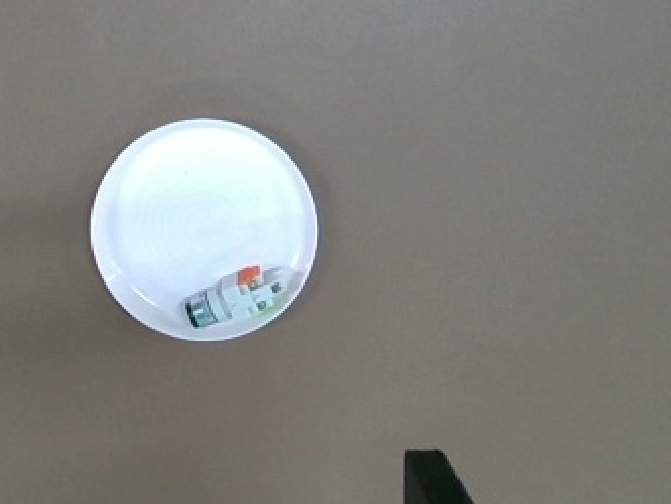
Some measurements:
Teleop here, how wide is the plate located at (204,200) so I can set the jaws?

18.3 cm.

